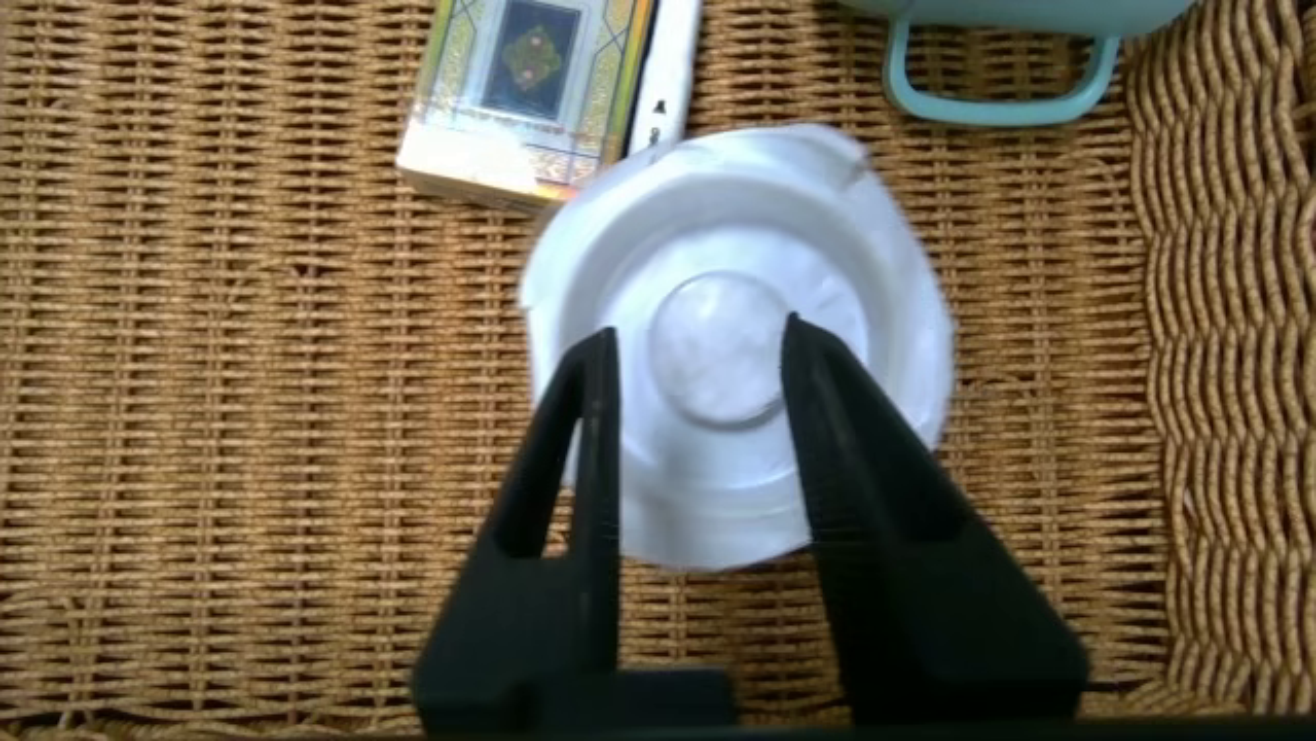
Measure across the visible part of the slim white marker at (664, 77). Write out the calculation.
True span ~ 1.5 cm
Edge pixels: (642, 73), (691, 83)
Span in the image = sqrt((691 - 642)**2 + (83 - 73)**2) = 50 px
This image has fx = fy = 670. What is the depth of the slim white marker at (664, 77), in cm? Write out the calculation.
Distance from the camera = focal length * true span / span in the image = 670 * 1.5 / 50 = 20.1 cm
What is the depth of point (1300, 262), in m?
0.164
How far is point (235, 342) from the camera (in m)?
0.203
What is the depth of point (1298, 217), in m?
0.165
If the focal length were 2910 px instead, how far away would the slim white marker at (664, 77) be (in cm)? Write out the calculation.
Distance from the camera = focal length * true span / span in the image = 2910 * 1.5 / 50 = 87.3 cm
